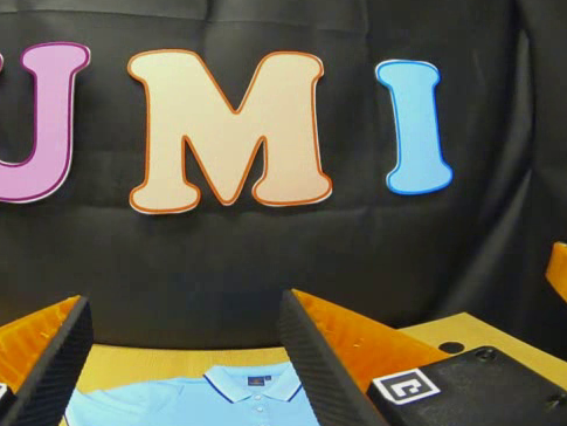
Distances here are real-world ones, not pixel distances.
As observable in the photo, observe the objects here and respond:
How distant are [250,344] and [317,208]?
1.015 ft

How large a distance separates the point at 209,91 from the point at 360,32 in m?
0.323

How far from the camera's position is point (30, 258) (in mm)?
528

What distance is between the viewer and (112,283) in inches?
22.64

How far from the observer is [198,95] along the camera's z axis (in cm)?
55.1

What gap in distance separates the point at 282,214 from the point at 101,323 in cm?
38.5

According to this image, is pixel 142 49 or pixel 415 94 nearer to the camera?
pixel 142 49

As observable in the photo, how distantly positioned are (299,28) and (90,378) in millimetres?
769

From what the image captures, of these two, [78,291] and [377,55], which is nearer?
[78,291]

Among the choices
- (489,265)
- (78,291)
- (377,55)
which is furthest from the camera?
(489,265)

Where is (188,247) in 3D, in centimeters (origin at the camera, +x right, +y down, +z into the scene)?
(-15.0, 6.6, 59.1)

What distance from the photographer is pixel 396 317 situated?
73.2cm

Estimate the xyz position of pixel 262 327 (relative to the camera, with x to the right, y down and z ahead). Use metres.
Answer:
(-0.027, 0.239, 0.664)

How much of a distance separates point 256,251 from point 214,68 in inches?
13.82

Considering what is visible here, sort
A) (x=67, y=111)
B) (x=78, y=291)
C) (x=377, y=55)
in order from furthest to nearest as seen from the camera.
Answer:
(x=377, y=55)
(x=78, y=291)
(x=67, y=111)

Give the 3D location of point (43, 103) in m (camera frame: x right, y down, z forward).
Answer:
(-0.374, -0.186, 0.475)

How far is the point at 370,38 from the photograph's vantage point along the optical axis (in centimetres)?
62.4

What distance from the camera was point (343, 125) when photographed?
2.048 ft

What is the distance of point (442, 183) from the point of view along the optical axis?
27.30 inches

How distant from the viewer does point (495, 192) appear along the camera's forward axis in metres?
0.740

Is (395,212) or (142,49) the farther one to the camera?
(395,212)

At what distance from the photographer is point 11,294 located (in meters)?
0.534

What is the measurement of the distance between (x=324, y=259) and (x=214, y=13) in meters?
0.530
